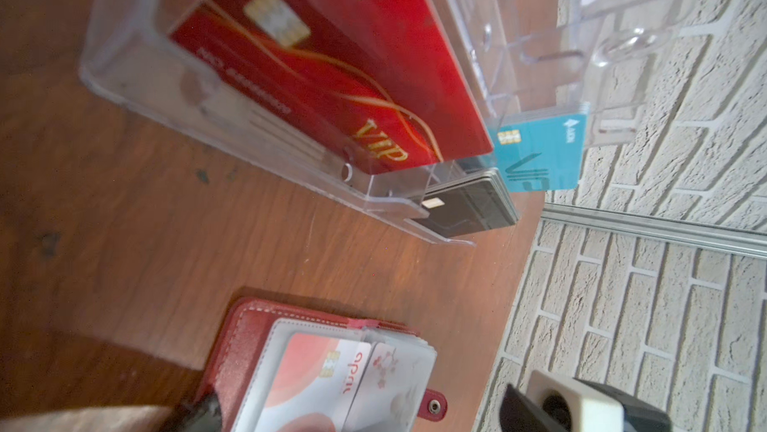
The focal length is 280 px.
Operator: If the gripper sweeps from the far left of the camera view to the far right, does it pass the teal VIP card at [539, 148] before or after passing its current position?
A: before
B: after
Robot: B
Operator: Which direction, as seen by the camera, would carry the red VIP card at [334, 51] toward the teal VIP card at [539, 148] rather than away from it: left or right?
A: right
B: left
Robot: A
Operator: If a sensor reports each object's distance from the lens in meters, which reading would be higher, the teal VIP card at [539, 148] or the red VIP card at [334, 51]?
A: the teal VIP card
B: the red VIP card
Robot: A
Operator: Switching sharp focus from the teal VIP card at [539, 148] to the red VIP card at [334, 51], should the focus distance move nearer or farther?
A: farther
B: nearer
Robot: B
